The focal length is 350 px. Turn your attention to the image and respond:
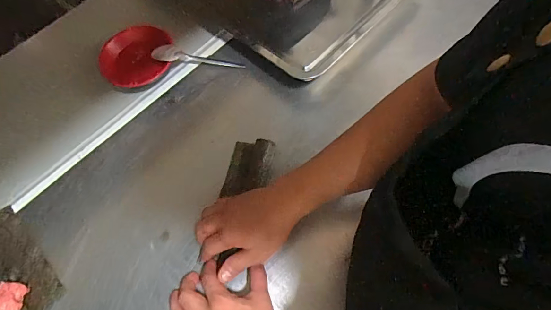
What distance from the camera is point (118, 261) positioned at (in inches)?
20.41

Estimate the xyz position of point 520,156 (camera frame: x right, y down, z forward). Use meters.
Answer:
(0.130, 0.001, 0.183)

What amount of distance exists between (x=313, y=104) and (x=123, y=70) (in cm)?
37.8

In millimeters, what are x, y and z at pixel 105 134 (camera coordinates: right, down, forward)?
(-301, -36, 611)

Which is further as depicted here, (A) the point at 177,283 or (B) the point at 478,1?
(B) the point at 478,1

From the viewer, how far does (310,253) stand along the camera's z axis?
19.99 inches

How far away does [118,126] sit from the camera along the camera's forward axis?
0.62 metres

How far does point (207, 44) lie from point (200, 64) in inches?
2.32

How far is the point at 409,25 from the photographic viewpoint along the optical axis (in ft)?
2.23

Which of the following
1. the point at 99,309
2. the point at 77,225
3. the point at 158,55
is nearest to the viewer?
the point at 99,309

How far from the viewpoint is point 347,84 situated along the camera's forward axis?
63.8 centimetres

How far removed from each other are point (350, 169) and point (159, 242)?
0.31 meters

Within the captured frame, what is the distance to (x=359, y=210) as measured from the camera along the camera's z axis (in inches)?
20.50

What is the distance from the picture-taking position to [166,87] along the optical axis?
0.65 m

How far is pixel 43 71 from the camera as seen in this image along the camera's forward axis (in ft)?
2.21

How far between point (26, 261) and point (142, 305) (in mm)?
196

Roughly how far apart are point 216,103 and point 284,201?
10.92 inches

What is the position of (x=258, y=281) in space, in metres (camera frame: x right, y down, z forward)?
(-0.022, 0.168, 0.459)

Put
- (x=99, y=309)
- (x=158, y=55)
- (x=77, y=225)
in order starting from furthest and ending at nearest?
(x=158, y=55)
(x=77, y=225)
(x=99, y=309)

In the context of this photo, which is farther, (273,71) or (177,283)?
(273,71)

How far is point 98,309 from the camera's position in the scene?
49.3cm

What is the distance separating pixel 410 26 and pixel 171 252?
23.66 inches
